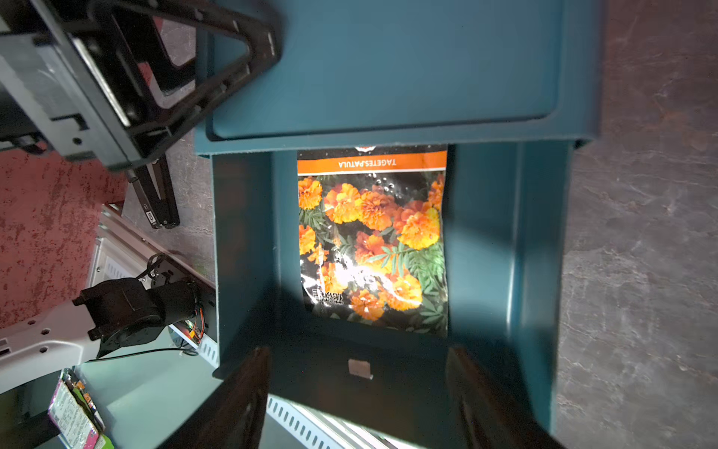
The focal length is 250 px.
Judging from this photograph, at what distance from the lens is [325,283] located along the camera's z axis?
19.7 centimetres

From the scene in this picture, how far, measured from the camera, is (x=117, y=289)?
343 mm

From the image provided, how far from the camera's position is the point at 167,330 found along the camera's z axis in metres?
0.481

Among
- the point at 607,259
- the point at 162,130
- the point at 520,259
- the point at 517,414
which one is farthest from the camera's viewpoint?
the point at 607,259

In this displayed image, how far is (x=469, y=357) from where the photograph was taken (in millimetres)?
85

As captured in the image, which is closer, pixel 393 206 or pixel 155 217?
pixel 393 206

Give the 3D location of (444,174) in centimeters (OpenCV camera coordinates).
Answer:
(5.8, -2.7, 16.2)

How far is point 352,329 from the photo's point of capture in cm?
19.3

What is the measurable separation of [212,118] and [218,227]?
0.204 ft

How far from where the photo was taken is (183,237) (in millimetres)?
474

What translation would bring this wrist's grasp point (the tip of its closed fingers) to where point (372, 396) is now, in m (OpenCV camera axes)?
(0.010, 0.045, 0.051)

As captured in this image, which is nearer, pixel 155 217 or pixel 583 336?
pixel 583 336

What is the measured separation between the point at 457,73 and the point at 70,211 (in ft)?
2.466

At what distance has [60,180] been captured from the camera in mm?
484

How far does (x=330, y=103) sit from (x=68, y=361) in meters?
0.411

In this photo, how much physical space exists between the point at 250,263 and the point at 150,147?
0.096 meters

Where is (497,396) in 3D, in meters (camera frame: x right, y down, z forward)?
(0.039, 0.045, 0.069)

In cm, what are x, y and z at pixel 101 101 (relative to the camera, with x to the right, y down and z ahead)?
(-10.2, -4.4, 10.1)

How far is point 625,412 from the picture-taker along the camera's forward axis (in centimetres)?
25.7

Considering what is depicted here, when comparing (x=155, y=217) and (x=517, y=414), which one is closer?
(x=517, y=414)

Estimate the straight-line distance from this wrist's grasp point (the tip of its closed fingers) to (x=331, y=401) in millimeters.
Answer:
68

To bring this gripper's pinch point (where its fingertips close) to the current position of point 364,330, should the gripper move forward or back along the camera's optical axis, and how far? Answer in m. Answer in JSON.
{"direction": "forward", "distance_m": 0.094}

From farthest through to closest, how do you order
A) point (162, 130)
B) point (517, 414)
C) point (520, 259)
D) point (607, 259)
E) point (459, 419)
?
point (607, 259), point (520, 259), point (162, 130), point (459, 419), point (517, 414)

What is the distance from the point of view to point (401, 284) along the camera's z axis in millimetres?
175

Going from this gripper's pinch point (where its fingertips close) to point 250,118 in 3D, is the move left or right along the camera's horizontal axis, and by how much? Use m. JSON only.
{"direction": "left", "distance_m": 0.056}

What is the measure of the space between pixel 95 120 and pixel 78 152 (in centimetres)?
1.6

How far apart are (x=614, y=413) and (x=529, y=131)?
344mm
